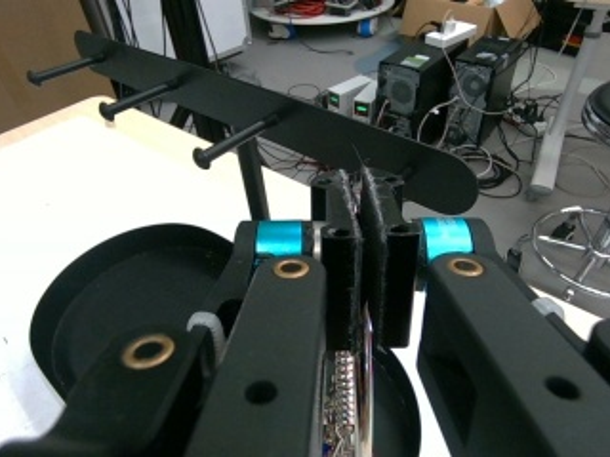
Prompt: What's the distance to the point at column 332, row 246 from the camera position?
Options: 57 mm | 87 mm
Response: 87 mm

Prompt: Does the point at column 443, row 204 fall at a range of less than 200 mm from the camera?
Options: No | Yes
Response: Yes

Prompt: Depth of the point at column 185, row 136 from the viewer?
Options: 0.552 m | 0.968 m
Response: 0.552 m

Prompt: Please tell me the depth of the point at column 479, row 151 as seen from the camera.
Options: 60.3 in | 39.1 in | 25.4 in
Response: 60.3 in

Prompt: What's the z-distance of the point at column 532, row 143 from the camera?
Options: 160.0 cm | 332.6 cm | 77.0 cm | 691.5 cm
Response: 160.0 cm

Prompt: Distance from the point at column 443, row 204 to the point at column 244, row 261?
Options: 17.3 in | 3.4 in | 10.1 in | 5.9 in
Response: 3.4 in

